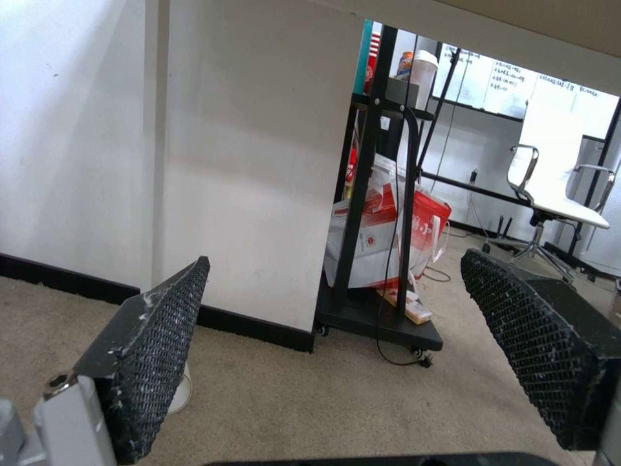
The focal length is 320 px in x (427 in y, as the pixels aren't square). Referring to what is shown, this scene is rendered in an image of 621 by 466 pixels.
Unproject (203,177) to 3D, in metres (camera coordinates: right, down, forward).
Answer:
(-0.266, -0.112, 0.786)

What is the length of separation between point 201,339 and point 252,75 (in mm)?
521

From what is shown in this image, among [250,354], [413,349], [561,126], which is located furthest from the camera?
[561,126]

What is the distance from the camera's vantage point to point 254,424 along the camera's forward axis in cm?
67.9

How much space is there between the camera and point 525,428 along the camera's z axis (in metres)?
0.88

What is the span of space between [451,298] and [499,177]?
5.707ft

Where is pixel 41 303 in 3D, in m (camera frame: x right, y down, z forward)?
(-0.692, 0.127, 0.803)

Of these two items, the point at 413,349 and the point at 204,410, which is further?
the point at 413,349

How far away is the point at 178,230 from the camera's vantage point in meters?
0.82

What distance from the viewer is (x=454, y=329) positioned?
4.076ft

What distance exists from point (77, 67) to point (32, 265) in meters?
0.42

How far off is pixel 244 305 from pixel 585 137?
9.556 feet

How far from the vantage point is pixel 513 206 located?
2.78m

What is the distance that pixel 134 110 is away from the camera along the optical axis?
2.489ft

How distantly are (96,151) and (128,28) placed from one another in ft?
0.79

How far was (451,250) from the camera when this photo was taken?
7.167 ft

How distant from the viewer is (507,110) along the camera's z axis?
239.1 cm

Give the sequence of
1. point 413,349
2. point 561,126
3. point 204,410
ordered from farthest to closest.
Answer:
point 561,126, point 413,349, point 204,410

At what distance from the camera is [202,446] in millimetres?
612

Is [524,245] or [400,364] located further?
[524,245]

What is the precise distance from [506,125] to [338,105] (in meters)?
2.50

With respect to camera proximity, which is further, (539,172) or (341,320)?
(539,172)

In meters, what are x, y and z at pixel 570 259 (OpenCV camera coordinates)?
(2.245, 0.143, 2.679)
